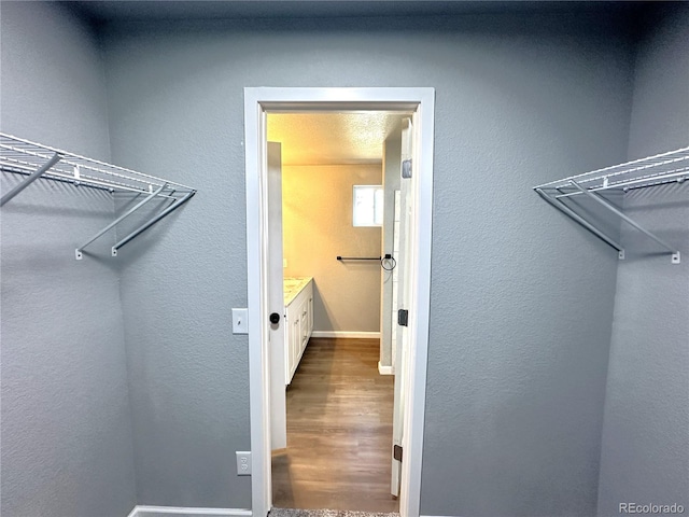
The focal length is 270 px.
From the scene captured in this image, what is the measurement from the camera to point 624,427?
1152mm

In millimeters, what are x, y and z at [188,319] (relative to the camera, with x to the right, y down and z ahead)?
(-732, 286, 1268)

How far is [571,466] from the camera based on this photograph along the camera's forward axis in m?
1.28

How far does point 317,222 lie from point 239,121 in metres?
2.69

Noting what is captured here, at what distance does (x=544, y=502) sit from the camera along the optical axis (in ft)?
4.25

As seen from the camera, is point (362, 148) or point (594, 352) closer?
point (594, 352)

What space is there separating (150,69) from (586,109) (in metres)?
1.89

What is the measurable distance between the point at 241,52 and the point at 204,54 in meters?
0.16

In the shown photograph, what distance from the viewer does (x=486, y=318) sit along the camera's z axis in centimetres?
123

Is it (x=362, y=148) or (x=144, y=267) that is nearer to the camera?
(x=144, y=267)

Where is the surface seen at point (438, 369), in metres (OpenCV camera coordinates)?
(0.44, 0.52, 1.26)

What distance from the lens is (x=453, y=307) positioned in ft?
4.05

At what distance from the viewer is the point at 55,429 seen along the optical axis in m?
0.98

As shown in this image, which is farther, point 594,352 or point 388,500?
point 388,500

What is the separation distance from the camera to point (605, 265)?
1.20 m

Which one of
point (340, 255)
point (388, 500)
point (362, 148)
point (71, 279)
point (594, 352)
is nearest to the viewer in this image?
point (71, 279)

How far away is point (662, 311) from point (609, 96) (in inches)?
35.2

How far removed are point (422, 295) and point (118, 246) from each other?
1.36m

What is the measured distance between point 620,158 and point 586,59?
441 millimetres

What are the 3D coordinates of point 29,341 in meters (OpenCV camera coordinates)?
(-1.06, 0.28, 0.90)

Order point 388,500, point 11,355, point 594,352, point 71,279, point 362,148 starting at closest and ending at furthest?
point 11,355 < point 71,279 < point 594,352 < point 388,500 < point 362,148

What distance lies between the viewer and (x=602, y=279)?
47.3 inches

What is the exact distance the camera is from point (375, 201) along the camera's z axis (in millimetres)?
3822
